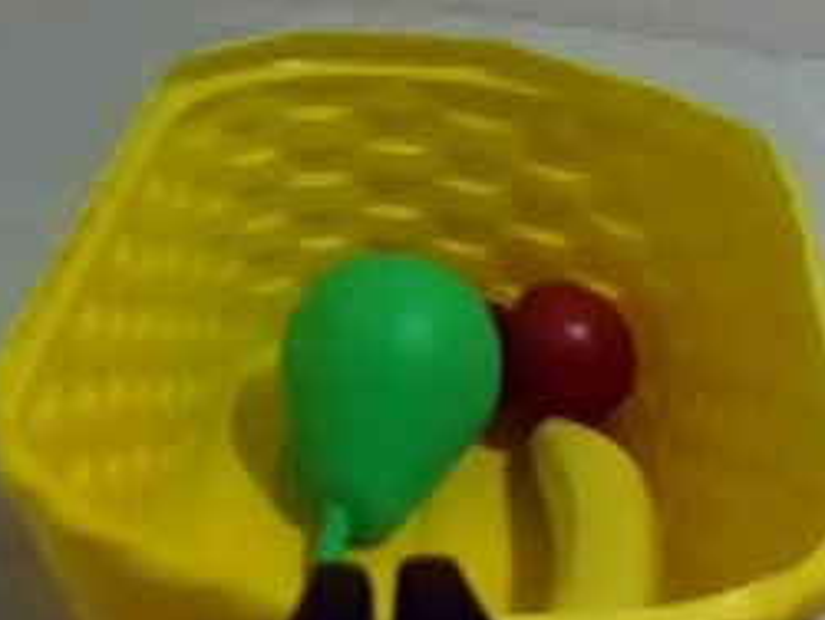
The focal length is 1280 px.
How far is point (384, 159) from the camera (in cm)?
40.9
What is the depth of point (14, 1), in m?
0.661
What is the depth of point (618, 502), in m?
0.350
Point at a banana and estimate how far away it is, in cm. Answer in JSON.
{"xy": [582, 522], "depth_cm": 34.3}
